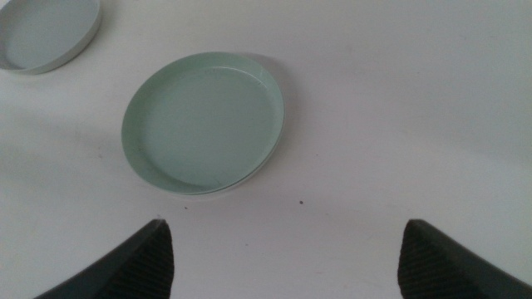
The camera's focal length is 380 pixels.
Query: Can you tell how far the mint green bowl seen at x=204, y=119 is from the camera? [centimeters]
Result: From the lens, the mint green bowl seen at x=204, y=119 is about 44.1 centimeters away.
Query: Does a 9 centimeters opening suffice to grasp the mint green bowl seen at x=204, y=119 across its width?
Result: no
